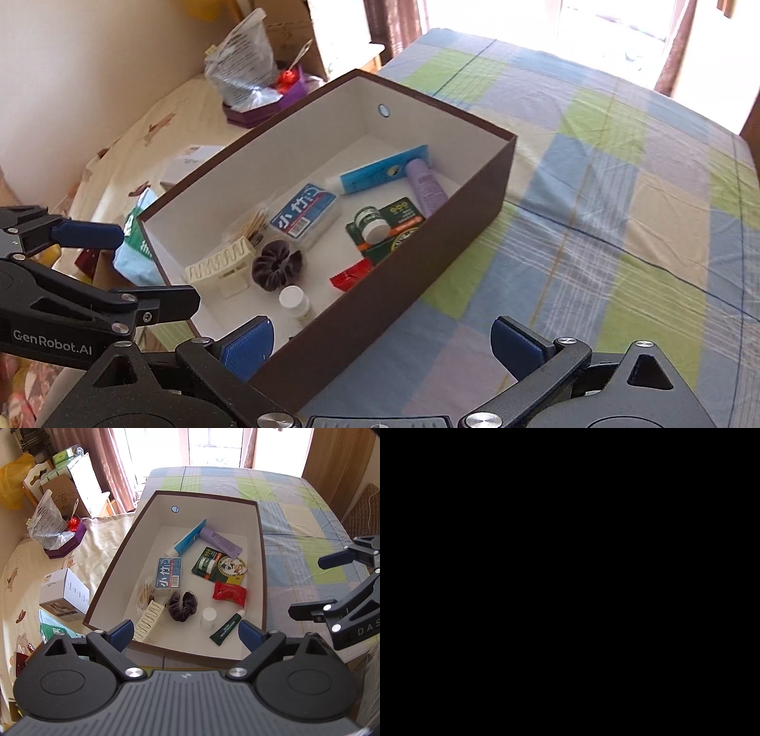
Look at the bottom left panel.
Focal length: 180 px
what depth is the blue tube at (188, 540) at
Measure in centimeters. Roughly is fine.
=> 41 centimeters
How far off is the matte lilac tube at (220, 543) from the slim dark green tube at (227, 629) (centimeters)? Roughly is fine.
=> 21 centimeters
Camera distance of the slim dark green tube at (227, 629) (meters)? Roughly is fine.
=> 0.31 meters
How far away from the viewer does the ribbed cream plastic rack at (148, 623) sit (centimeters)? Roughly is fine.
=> 29 centimeters
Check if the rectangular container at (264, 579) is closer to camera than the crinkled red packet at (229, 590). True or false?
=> True
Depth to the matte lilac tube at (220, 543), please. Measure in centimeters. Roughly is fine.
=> 42 centimeters
